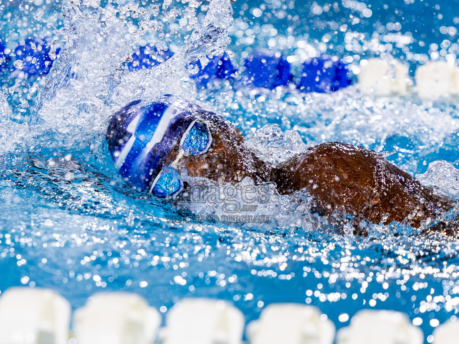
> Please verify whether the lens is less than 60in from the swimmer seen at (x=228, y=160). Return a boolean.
True
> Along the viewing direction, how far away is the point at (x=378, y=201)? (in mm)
About 1047mm
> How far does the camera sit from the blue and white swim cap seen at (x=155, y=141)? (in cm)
About 108.6cm
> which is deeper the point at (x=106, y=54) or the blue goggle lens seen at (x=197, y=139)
The point at (x=106, y=54)
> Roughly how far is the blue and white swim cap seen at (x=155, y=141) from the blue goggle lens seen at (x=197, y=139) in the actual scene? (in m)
About 0.070m
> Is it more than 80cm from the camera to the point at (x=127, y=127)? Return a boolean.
True
